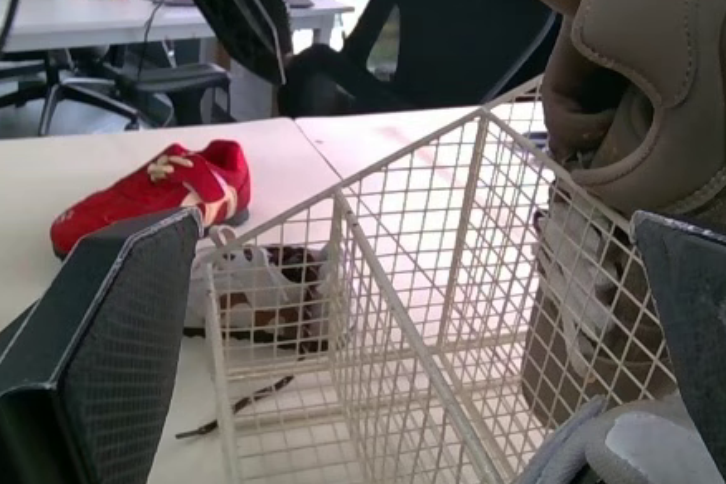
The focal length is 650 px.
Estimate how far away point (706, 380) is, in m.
0.081
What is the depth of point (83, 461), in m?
0.063
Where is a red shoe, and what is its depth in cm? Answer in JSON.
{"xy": [209, 179], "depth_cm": 52.1}
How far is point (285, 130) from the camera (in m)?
0.753
